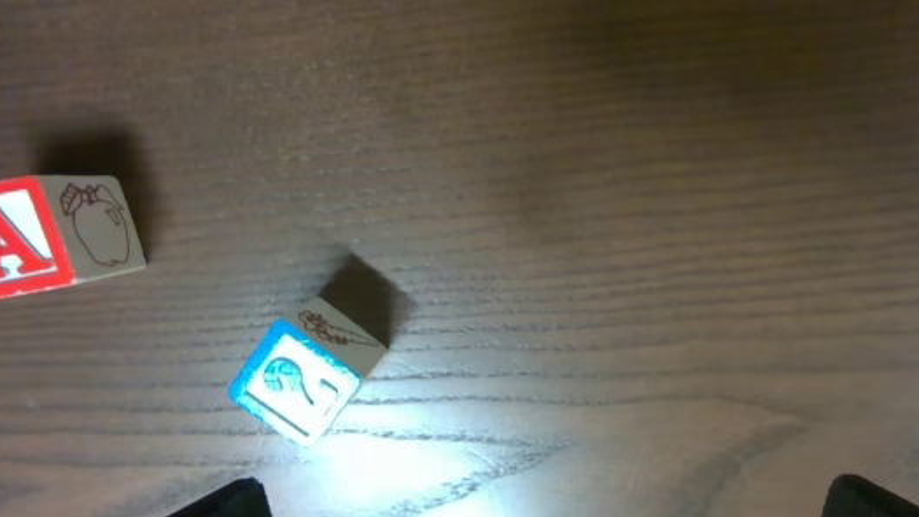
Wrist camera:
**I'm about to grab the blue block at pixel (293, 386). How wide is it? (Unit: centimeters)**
2.9 centimeters

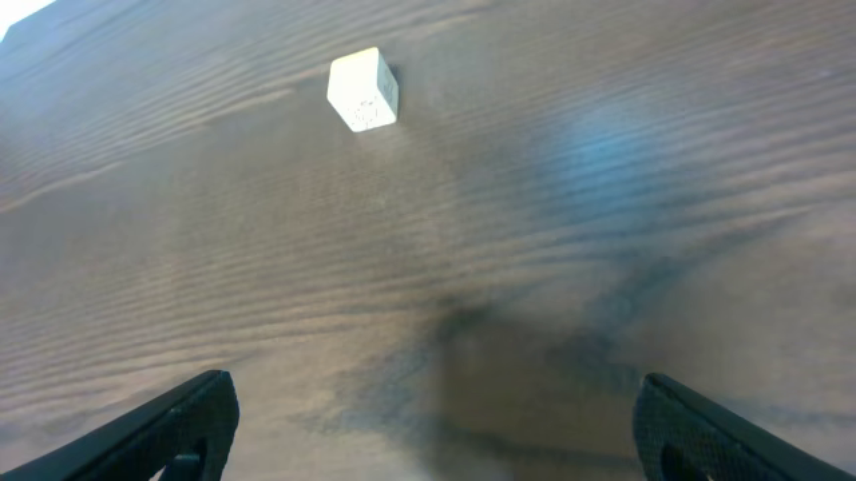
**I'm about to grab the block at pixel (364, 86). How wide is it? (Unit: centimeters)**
4.1 centimeters

